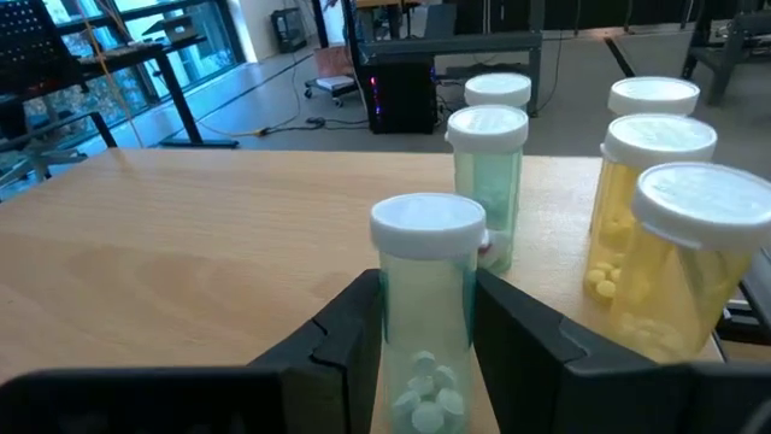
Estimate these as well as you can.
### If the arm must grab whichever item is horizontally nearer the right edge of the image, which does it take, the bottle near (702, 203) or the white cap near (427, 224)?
the bottle

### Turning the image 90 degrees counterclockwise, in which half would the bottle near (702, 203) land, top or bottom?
top

